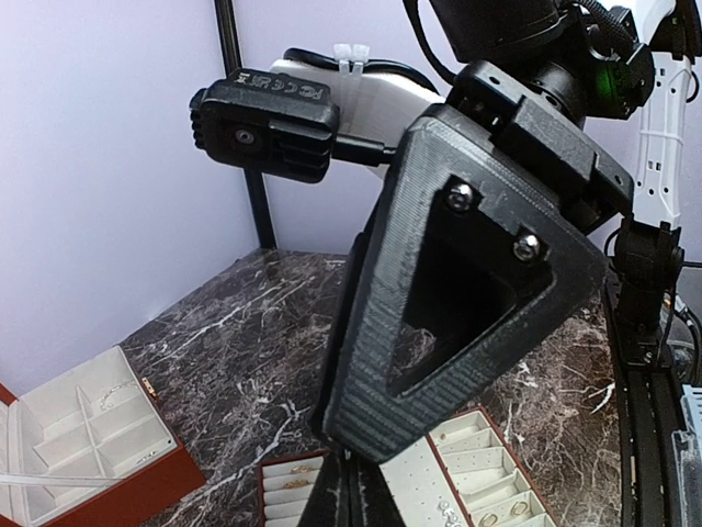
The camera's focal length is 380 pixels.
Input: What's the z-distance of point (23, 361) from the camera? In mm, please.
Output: ~421 millimeters
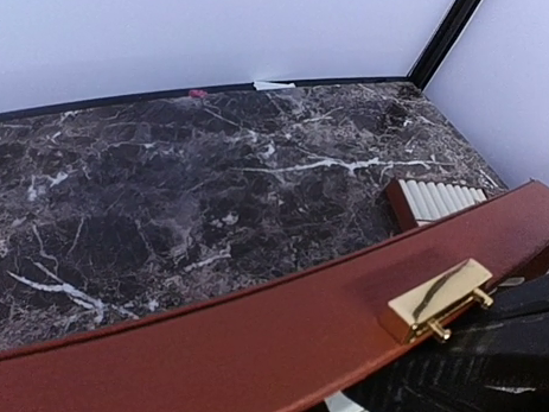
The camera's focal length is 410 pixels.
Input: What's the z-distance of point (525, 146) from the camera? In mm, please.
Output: ~595 millimeters
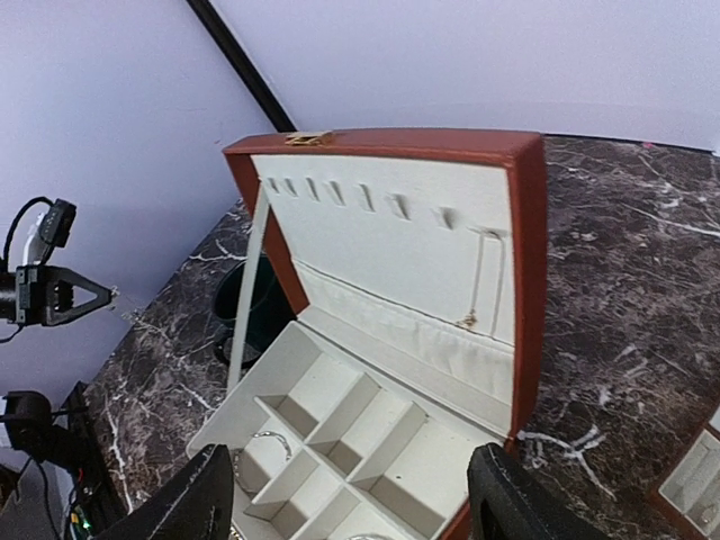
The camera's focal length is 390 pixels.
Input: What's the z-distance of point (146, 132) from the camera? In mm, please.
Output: ~650 millimeters
